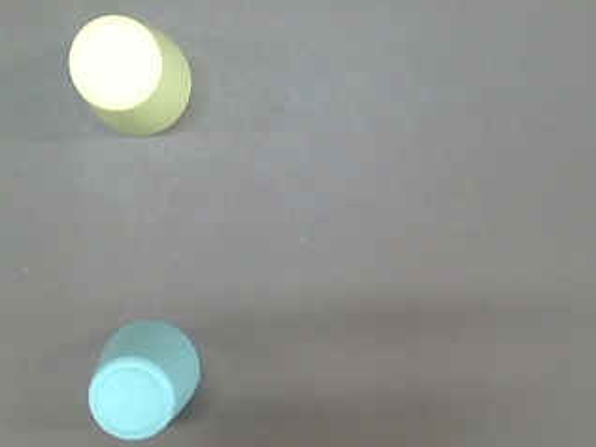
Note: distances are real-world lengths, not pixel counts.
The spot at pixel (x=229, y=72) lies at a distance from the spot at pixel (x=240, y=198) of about 4 inches.
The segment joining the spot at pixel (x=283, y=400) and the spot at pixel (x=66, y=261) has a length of 8 inches.
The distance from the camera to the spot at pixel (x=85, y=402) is 21 inches.
